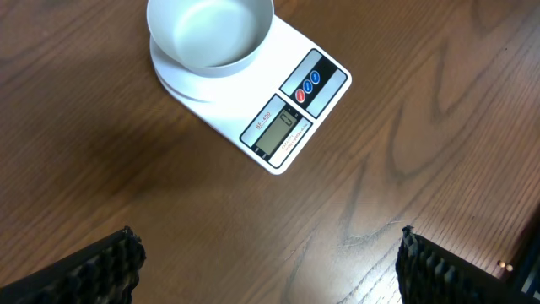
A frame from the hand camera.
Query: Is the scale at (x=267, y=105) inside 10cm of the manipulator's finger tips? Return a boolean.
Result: false
